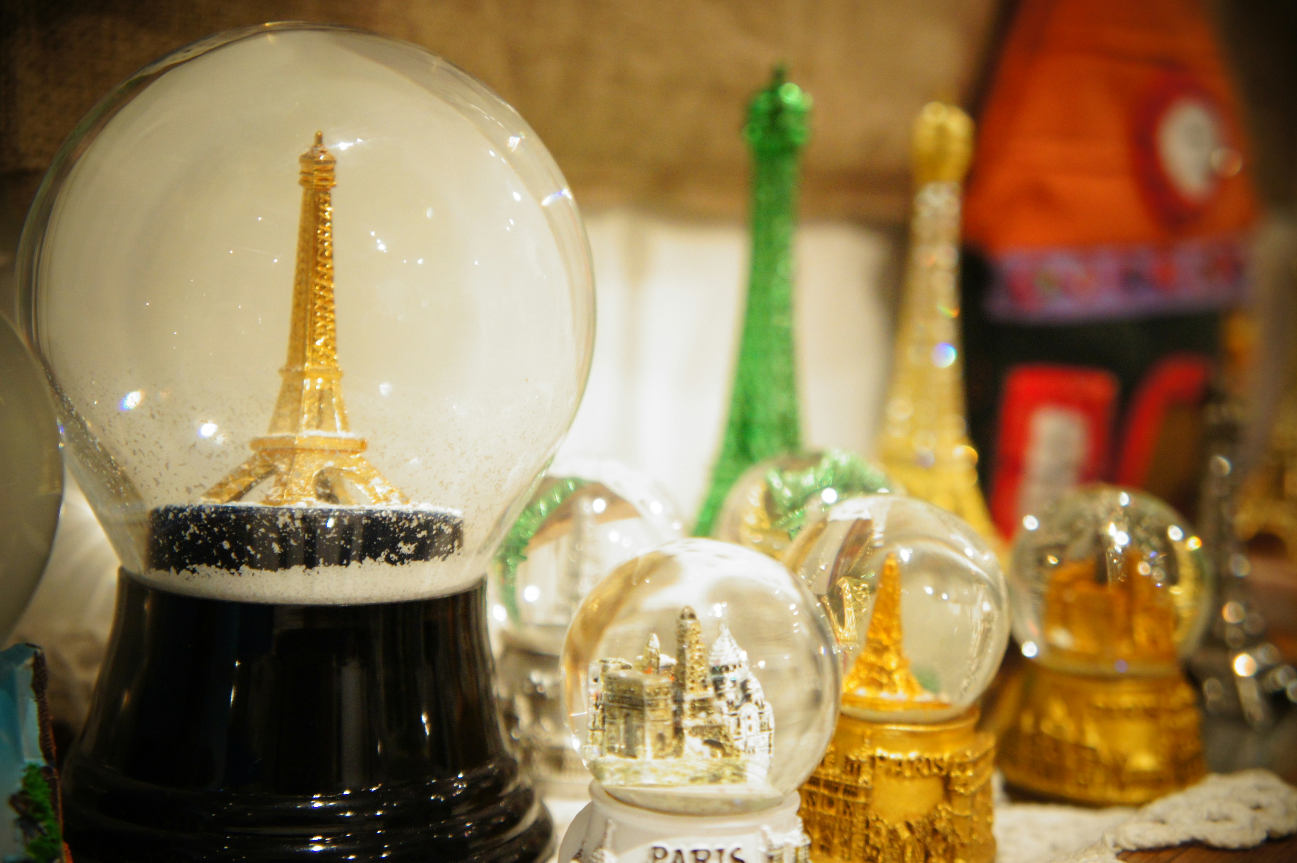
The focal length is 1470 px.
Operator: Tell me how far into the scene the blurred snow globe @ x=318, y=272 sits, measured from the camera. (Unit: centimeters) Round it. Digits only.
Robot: 25
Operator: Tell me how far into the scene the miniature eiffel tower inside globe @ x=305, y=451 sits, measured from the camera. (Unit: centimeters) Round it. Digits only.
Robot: 24
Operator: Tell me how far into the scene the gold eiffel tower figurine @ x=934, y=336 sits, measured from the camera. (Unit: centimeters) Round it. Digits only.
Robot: 43
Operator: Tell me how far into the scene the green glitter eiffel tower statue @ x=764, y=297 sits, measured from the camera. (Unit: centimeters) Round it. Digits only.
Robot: 39
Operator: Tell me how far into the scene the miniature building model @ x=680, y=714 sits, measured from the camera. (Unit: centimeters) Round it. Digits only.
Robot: 23
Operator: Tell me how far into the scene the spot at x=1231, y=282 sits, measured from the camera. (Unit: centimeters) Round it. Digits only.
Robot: 51
